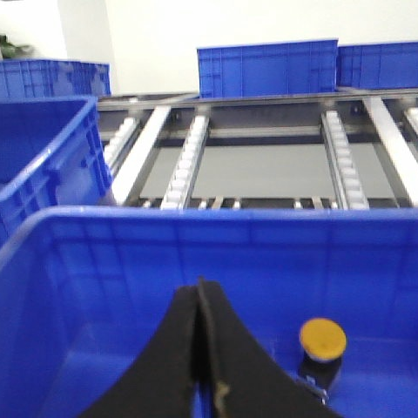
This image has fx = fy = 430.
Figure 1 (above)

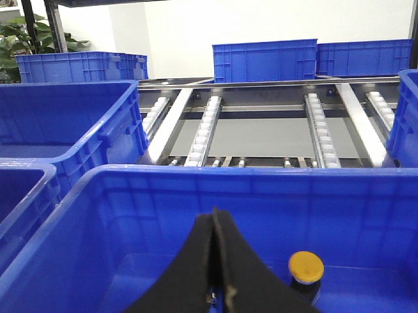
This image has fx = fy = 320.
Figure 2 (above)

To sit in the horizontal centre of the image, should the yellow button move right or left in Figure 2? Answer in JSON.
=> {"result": "left"}
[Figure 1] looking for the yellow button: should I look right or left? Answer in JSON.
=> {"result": "right"}
